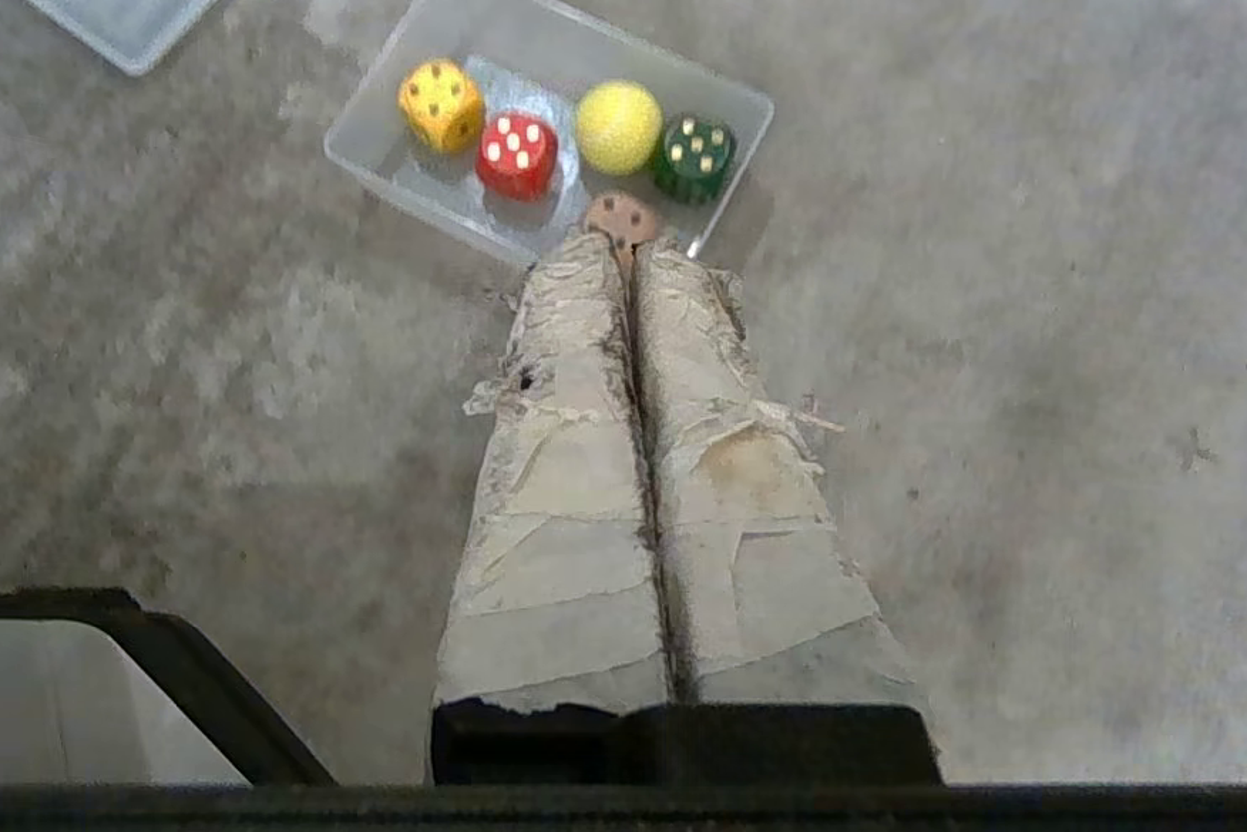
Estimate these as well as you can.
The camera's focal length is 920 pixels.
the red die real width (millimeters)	54
